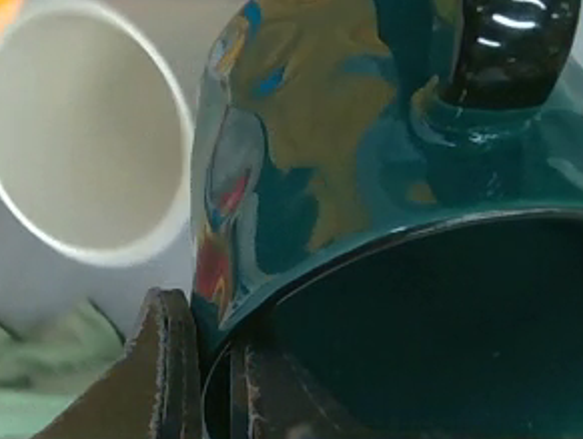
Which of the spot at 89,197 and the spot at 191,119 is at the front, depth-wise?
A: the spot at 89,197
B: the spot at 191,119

B

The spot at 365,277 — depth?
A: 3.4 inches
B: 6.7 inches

B

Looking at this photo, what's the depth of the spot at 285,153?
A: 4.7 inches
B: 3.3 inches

A

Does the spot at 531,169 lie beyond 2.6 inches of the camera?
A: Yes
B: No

A

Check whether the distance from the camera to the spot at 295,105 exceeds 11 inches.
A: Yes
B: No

B

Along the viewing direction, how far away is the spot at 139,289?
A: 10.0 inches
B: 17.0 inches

B

